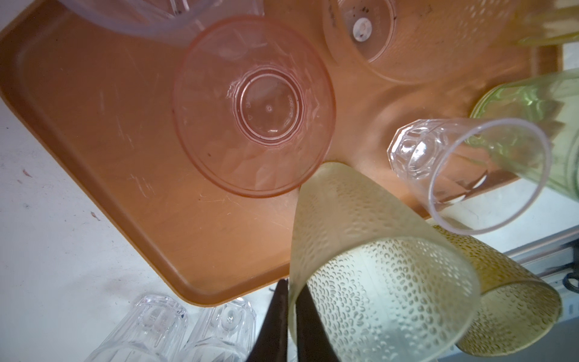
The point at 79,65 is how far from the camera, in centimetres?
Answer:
around 15.3 centimetres
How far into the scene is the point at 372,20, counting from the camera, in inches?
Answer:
around 5.6 inches
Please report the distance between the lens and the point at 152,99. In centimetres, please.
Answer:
around 16.1 centimetres
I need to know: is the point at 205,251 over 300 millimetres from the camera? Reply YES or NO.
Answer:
NO
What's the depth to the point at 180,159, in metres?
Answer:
around 0.178 metres
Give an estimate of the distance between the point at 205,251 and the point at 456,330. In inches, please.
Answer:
around 8.0 inches
